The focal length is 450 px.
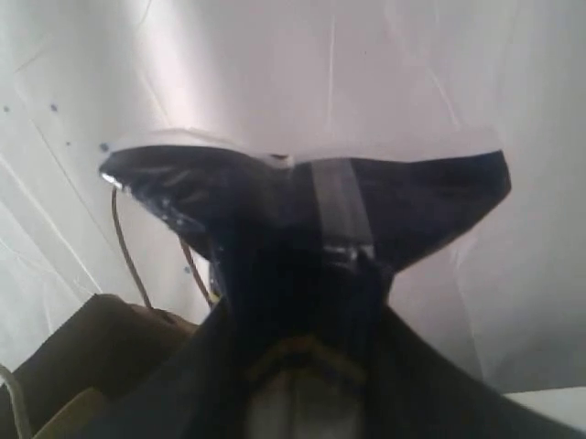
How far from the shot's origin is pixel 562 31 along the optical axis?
34.4cm

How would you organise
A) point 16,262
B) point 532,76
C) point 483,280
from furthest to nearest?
1. point 16,262
2. point 483,280
3. point 532,76

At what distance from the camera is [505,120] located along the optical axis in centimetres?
38.6

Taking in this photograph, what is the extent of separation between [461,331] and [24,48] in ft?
1.81

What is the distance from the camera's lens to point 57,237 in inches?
23.22

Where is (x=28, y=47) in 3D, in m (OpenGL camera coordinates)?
(-0.260, 0.151, -0.450)

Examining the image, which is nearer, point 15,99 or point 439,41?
point 439,41

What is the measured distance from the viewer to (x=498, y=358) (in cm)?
51.6

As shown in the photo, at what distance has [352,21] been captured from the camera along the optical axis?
14.77 inches

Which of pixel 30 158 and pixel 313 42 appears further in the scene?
pixel 30 158

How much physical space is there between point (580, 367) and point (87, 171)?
579 millimetres

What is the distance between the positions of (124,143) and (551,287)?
471mm

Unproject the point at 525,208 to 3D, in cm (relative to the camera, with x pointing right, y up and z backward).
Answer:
(21.8, -0.8, -42.4)

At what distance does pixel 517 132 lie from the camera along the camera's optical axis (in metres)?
0.39

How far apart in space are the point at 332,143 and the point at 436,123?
9.5cm

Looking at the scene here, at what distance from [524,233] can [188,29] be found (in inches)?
14.52

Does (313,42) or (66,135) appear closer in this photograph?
(313,42)

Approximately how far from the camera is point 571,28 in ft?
1.12

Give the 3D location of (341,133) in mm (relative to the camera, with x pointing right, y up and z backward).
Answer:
(48, 63, -427)

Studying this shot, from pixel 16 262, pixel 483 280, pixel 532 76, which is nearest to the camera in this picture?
pixel 532 76

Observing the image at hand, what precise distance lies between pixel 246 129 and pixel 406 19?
17.8 cm

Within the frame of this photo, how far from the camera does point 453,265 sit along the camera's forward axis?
0.48 meters

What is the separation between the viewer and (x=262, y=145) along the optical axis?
1.493 feet
